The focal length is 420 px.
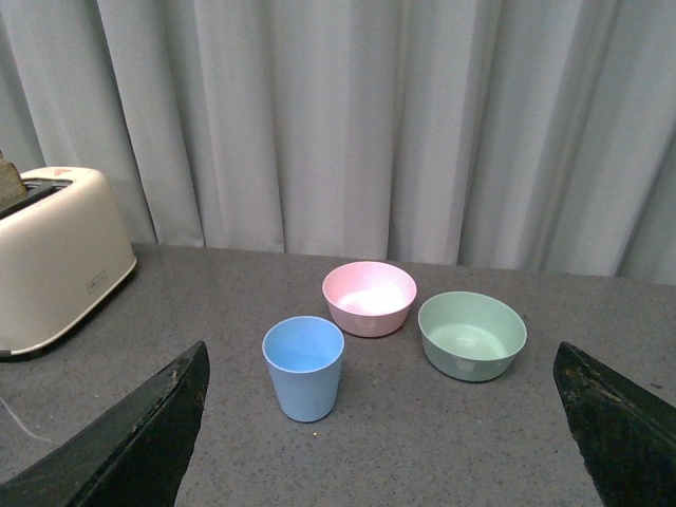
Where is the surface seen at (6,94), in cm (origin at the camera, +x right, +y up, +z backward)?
(-50.6, 25.1, -63.6)

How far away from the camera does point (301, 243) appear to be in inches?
27.77

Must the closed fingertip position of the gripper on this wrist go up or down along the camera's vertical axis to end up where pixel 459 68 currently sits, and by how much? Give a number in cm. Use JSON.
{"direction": "up", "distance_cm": 26.2}

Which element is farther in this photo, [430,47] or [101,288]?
[101,288]

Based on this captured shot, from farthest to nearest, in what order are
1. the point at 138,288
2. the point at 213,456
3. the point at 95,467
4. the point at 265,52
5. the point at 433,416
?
the point at 138,288, the point at 265,52, the point at 433,416, the point at 213,456, the point at 95,467

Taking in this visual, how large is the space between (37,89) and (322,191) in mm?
436

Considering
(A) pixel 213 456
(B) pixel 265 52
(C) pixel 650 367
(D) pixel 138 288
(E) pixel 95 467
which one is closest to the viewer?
(E) pixel 95 467

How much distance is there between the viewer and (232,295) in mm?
602

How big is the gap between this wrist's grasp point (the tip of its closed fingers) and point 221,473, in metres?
0.34

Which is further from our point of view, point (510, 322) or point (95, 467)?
point (510, 322)

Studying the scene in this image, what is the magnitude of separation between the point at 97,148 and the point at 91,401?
1.271 feet

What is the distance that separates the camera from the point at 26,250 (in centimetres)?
46.4

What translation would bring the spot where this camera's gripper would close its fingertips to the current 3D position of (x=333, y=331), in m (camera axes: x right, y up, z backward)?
(-0.013, -0.050, -0.320)

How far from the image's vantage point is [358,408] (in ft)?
1.41

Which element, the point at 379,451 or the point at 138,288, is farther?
the point at 138,288

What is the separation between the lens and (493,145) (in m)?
0.61

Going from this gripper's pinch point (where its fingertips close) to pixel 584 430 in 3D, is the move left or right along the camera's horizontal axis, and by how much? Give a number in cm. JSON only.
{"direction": "right", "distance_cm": 4.4}

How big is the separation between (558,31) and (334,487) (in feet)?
1.86

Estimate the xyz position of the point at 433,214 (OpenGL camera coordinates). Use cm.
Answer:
(14.5, 6.7, -64.3)

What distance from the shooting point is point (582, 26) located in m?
0.50

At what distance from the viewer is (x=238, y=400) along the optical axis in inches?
17.30

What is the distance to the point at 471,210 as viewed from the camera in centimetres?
66.1

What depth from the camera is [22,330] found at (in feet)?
1.57

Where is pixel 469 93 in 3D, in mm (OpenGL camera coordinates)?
(168, 212, -538)

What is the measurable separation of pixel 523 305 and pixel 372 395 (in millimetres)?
272

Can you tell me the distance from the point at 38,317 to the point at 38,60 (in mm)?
359

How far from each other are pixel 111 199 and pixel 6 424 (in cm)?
30.0
